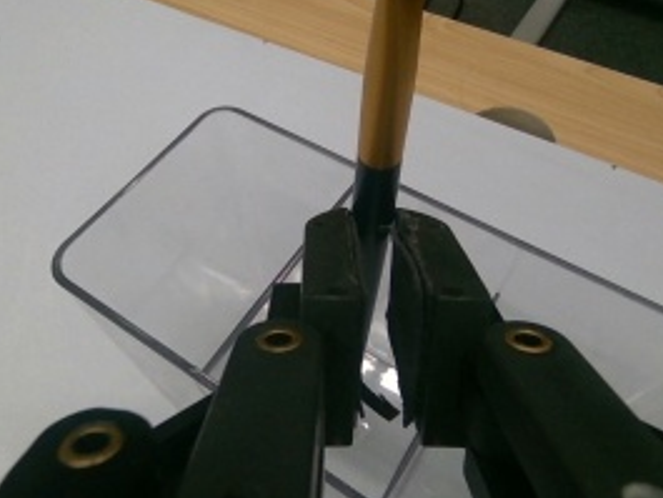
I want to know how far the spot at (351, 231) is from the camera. 3.9 inches.
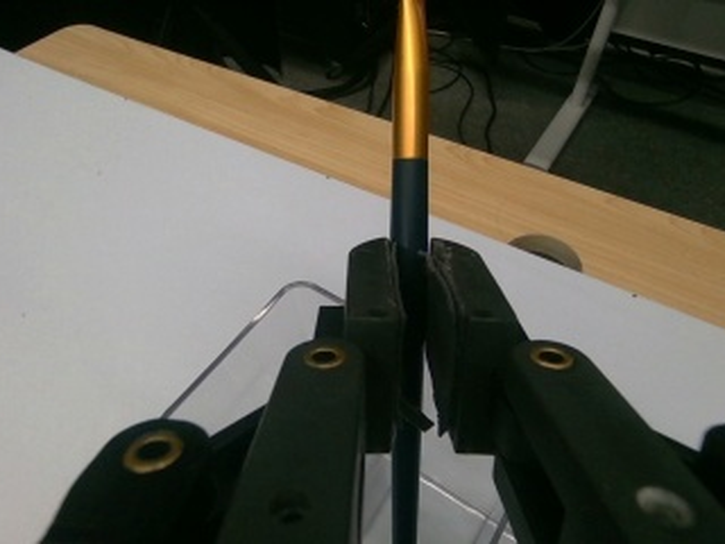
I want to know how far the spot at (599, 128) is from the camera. 58.9 inches.
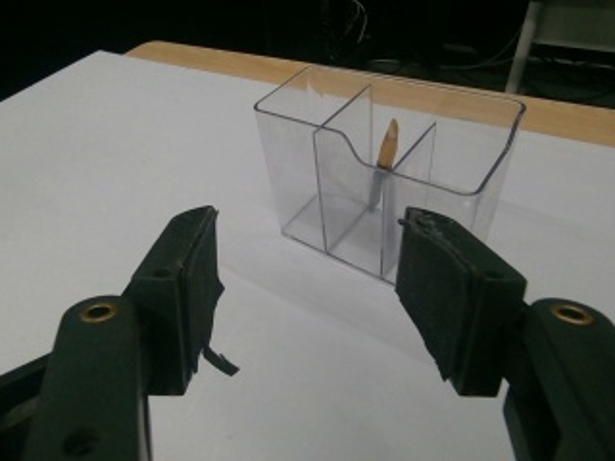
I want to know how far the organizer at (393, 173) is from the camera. 8.0 inches.
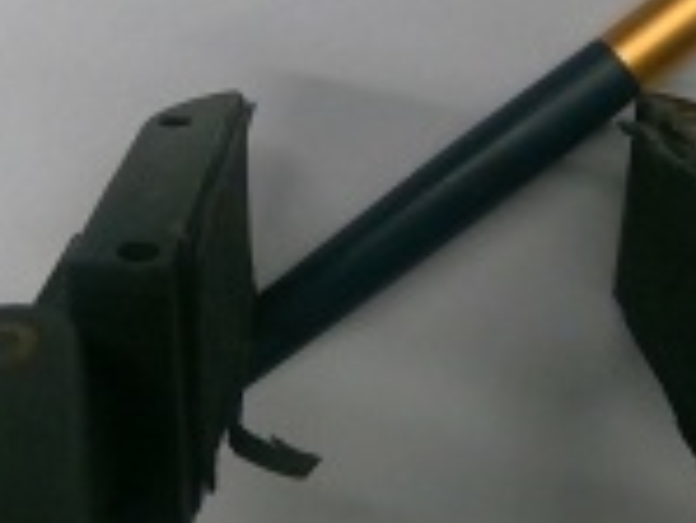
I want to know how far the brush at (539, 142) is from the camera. 4.2 inches.
